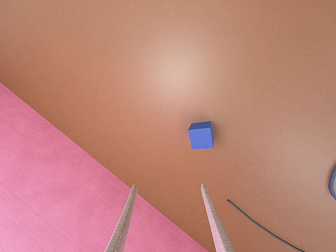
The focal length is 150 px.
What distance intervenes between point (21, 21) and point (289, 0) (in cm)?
43.3

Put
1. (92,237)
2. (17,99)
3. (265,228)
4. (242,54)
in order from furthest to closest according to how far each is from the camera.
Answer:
(17,99)
(265,228)
(92,237)
(242,54)

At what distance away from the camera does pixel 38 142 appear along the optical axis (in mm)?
309

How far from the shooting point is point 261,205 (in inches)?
10.21

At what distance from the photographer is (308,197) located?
0.23m

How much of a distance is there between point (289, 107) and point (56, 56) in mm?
399

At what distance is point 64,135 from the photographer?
0.35 metres

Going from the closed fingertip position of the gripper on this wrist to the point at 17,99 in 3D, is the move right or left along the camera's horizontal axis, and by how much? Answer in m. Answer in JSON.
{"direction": "left", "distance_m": 0.356}

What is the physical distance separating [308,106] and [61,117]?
1.464 ft

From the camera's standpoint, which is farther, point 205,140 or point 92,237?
point 92,237

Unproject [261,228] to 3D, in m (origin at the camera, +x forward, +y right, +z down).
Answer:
(0.275, 0.170, 0.188)

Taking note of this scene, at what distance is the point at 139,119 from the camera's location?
0.912ft

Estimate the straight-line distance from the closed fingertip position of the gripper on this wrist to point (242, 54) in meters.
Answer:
0.19

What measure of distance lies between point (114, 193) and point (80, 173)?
0.264 ft

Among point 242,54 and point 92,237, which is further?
point 92,237

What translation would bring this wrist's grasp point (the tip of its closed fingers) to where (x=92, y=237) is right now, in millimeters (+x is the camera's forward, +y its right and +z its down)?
(126, -123, 134)

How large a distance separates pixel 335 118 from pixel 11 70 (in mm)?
591

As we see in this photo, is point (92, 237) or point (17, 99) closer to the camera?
point (92, 237)

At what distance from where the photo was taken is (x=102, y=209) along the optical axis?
0.928 feet

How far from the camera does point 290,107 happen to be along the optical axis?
19.9 cm

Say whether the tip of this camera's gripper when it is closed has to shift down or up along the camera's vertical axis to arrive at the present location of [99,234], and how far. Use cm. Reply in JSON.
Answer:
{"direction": "down", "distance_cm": 13.5}

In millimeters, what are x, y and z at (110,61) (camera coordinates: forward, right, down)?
(257, -99, -110)

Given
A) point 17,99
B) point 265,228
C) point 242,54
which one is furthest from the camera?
point 17,99

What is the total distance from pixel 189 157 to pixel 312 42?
22.1cm

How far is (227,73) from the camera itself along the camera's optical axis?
0.685 feet

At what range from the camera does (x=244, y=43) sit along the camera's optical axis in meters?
0.19

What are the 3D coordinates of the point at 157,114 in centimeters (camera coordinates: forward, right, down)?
(26.2, -1.8, -2.1)
